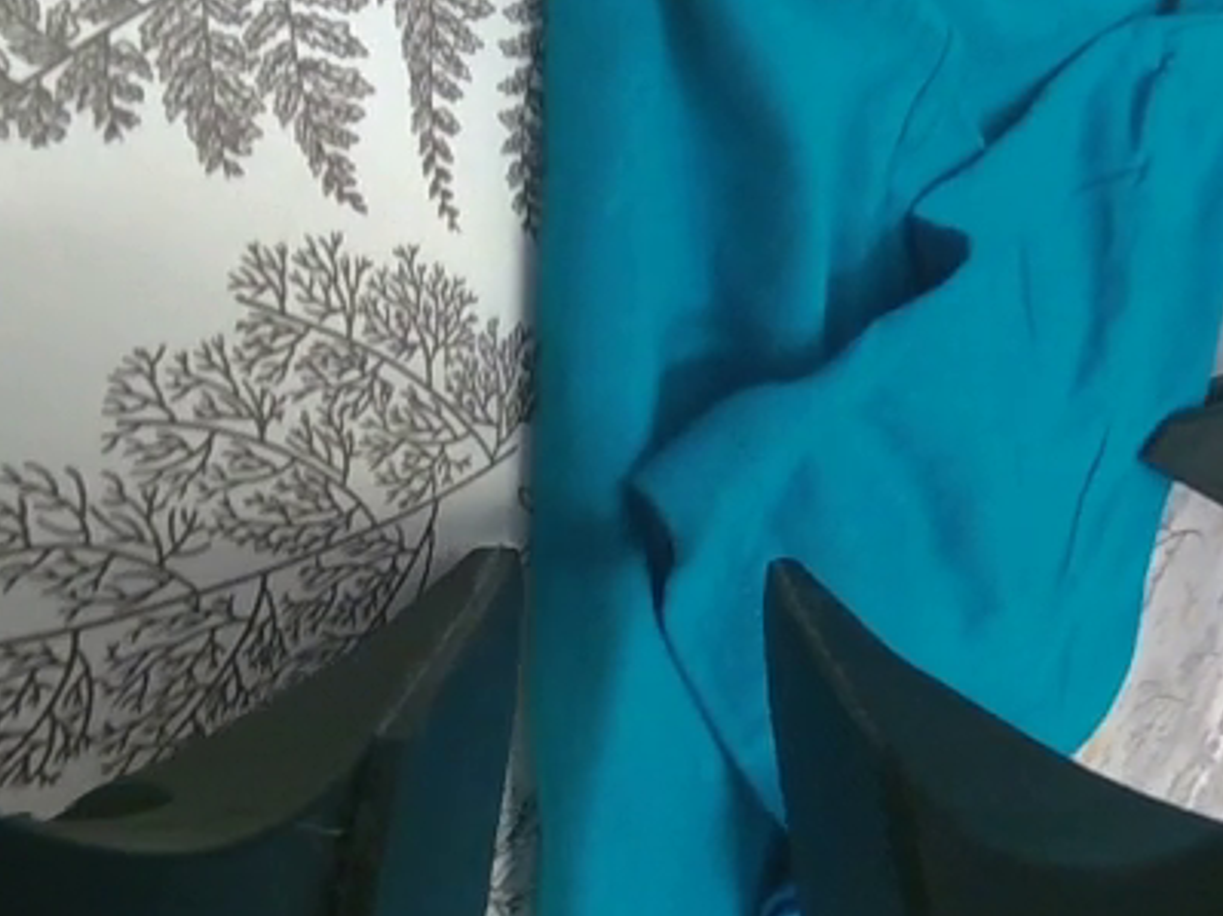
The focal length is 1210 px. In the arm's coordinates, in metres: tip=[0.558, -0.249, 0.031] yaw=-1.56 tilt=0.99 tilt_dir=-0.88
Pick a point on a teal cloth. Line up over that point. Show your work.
Teal cloth: pixel (899, 166)
Spot straight below the gripper: (565, 551)
Error right in the image: about 0.072 m
Error up in the image: about 0.044 m
Image right, in the arm's axes = (cos(yaw), sin(yaw)) = (cos(-1.56), sin(-1.56)) = (0.011, -1.000)
Image up, in the arm's axes = (-sin(yaw), cos(yaw)) = (1.000, 0.011)
Move = error right * image right + error up * image up = 0.072 * (0.011, -1.000) + 0.044 * (1.000, 0.011) = (0.045, -0.072) m
Goal = tip + move = (0.558, -0.249) + (0.045, -0.072) = (0.603, -0.321) m
Distance to move = sqrt(0.045^2 + (-0.072)^2) = 0.085 m
Lined up before the move (within 0.02 m)? 0.085 >= 0.02, so no
